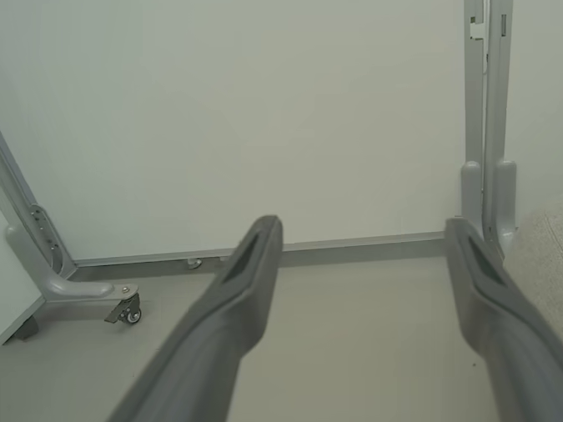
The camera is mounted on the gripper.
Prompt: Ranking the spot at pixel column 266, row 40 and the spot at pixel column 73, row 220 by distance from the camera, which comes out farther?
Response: The spot at pixel column 73, row 220

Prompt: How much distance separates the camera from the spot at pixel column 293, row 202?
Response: 88.5 centimetres

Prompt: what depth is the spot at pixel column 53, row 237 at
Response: 104.3 centimetres

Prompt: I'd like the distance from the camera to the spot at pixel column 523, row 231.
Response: 43.9 centimetres

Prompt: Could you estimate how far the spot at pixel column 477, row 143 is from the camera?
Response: 73.3 centimetres

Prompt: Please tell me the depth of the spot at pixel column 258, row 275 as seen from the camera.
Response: 9.4 centimetres

